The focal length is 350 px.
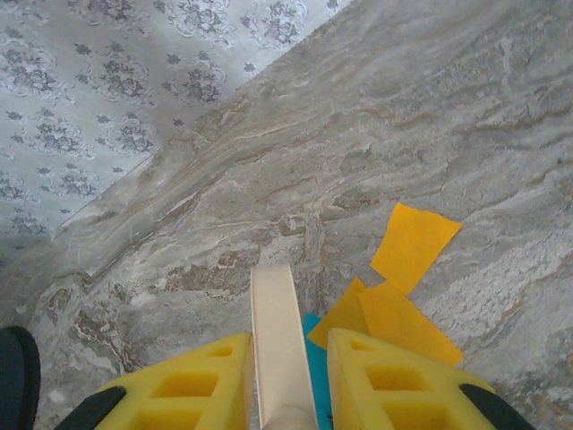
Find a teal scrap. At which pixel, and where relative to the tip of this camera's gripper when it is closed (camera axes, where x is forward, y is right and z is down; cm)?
(314, 358), offset (16.8, 1.9, 7.2)

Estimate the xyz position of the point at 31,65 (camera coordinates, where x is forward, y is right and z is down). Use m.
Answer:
(0.347, -0.257, -0.150)

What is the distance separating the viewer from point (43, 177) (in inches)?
18.06

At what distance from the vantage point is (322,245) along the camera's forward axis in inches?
11.73

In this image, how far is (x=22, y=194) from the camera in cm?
47.0

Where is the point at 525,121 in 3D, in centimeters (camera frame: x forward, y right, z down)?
(25.1, 17.3, -6.8)

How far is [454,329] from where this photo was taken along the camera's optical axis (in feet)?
0.745

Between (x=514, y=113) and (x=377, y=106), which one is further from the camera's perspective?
(x=377, y=106)

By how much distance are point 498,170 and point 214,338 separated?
0.887 ft

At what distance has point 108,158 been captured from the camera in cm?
46.4

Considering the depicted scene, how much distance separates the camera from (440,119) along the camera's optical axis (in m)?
0.284

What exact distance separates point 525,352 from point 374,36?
306 mm

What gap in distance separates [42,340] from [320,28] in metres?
0.524

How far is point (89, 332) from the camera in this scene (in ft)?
1.350

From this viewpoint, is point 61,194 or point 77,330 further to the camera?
point 61,194

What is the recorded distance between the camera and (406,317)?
244 millimetres

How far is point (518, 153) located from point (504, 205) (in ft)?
0.133

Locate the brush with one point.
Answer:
(277, 323)

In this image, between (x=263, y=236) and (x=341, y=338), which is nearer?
(x=341, y=338)
